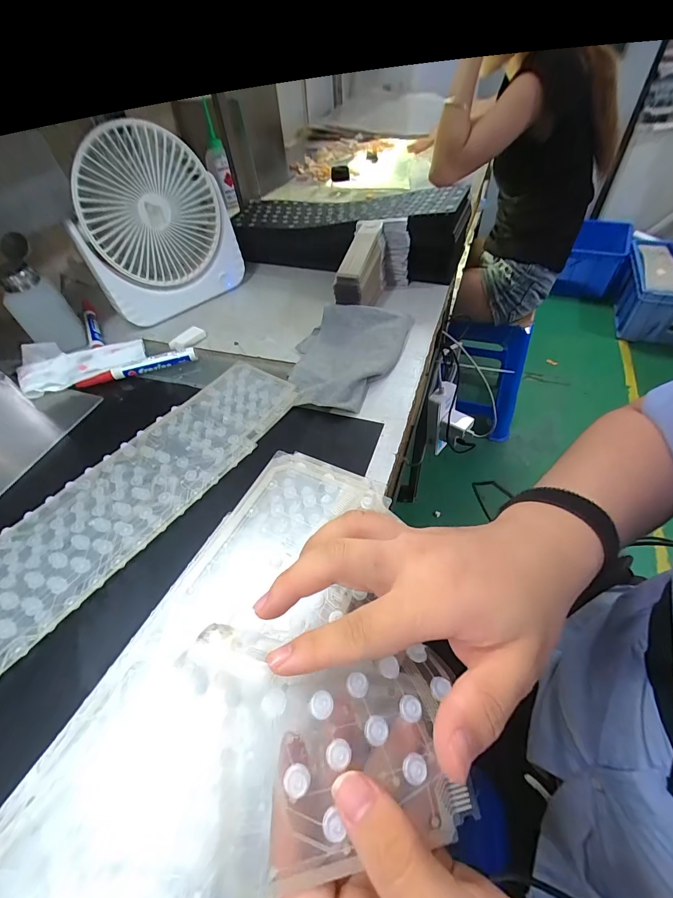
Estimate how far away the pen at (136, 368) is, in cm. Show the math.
Edges: (74, 385), (195, 353)
Physical size across the line of sight: about 15.0 cm
Apparent size = sqrt((195 - 74)^2 + (385 - 353)^2) = 125 px
Focal length: about 360 px
Distance from the camera = focal length * physical size / apparent size = 360 * 15.0 / 125 = 43.2 cm
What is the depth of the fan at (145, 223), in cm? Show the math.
Edges: (100, 123), (192, 308)
Physical size across the line of sight: about 26.1 cm
Apparent size = sqrt((192 - 100)^2 + (308 - 123)^2) = 207 px
Distance from the camera = focal length * physical size / apparent size = 360 * 26.1 / 207 = 45.4 cm
